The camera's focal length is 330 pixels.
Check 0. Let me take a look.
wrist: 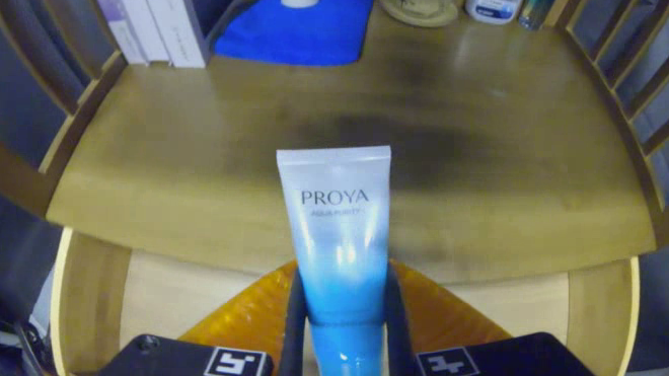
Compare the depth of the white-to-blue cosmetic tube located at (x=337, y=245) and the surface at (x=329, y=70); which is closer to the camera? white-to-blue cosmetic tube located at (x=337, y=245)
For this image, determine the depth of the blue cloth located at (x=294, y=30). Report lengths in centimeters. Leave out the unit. 27.2
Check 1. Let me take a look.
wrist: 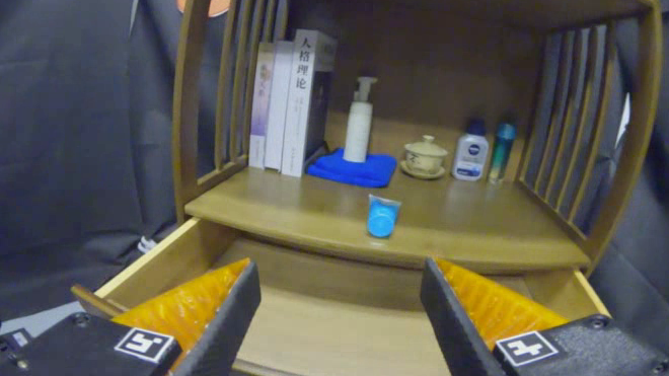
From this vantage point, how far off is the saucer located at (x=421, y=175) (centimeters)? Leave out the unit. 59.7
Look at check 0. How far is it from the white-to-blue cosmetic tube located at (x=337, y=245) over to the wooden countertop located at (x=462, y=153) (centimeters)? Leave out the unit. 15.6
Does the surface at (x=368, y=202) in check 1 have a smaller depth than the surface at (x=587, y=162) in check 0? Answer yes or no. no
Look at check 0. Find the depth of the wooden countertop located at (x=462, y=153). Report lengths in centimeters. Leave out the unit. 23.6
